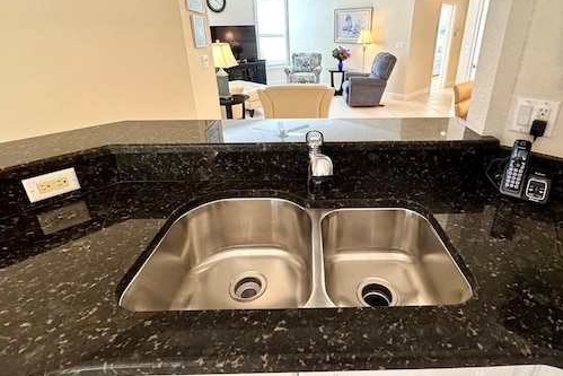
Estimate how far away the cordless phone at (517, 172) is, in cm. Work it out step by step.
Edges: (523, 139), (509, 196)
Actual size across the line of sight ~ 18.0 cm
Size in pixels = sqrt((523 - 509)**2 + (196 - 139)**2) = 59 px
Focal length ~ 290 px
Distance from the camera = focal length * actual size / size in pixels = 290 * 18.0 / 59 = 88.5 cm
